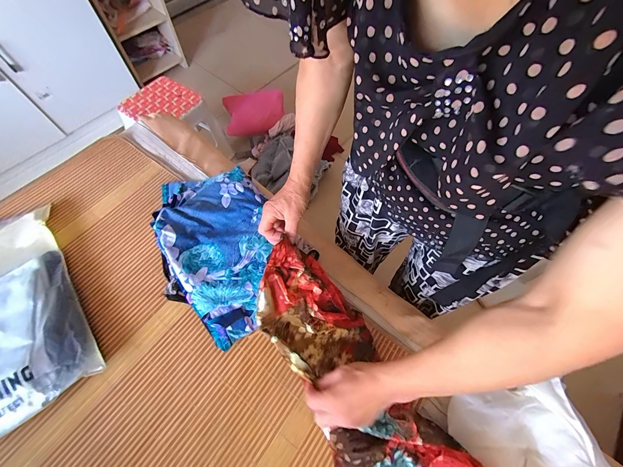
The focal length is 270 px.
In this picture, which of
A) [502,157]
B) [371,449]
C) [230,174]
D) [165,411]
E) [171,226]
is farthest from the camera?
[230,174]

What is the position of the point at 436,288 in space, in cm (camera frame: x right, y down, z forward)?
(22.4, 9.9, 48.5)

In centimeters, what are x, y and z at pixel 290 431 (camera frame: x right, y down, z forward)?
(-3.4, 32.5, 44.5)

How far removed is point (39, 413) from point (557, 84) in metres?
0.716

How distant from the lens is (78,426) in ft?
1.420

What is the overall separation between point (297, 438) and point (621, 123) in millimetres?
526

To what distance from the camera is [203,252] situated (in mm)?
531

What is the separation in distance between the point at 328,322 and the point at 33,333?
1.599ft

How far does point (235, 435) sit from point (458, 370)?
1.244ft

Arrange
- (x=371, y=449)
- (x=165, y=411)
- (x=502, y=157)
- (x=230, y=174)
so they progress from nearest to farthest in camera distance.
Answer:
(x=502, y=157)
(x=371, y=449)
(x=165, y=411)
(x=230, y=174)

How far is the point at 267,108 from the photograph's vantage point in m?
1.202

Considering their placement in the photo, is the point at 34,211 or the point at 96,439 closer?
the point at 96,439

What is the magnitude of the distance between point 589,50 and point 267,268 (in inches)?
14.97

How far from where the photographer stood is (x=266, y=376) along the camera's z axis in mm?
479

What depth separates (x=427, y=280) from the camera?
1.633 feet

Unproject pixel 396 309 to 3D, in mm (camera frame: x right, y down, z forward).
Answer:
(169, 152, 543)

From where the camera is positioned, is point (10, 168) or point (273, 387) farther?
point (10, 168)

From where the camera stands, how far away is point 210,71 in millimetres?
1678

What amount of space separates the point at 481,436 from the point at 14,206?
3.262 feet

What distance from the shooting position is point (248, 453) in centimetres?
43.1

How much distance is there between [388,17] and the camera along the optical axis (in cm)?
17.4

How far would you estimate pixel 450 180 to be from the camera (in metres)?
0.188
